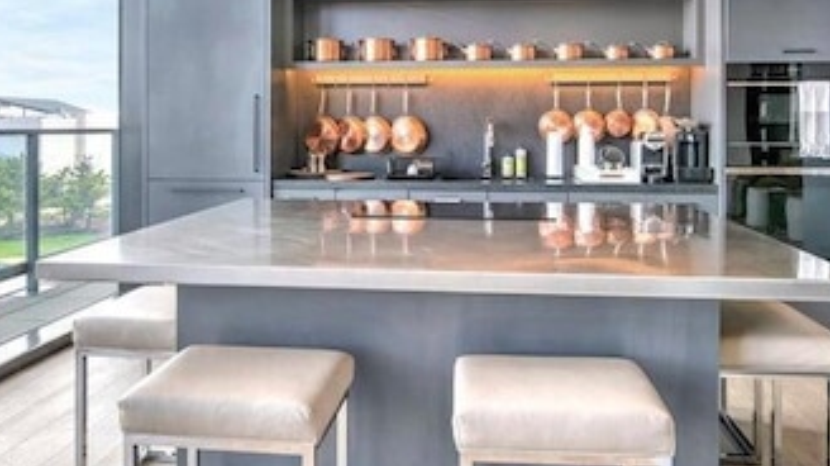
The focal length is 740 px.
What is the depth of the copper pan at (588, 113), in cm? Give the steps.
Edge pixels: (584, 86), (604, 136)
Real span ≈ 32.7 cm
Span in the image = √((604 − 584)² + (136 − 86)²) = 54 px
Distance from the camera = focal length × real span ÷ span in the image = 740 × 32.7 ÷ 54 = 448.1 cm
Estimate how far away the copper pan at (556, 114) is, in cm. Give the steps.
Edge pixels: (558, 86), (558, 137)
Real span ≈ 31.4 cm
Span in the image = 137 − 86 = 51 px
Distance from the camera = focal length × real span ÷ span in the image = 740 × 31.4 ÷ 51 = 455.6 cm
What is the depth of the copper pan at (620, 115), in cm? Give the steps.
Edge pixels: (618, 84), (623, 138)
Real span ≈ 33.7 cm
Span in the image = √((623 − 618)² + (138 − 84)²) = 54 px
Distance from the camera = focal length × real span ÷ span in the image = 740 × 33.7 ÷ 54 = 461.8 cm
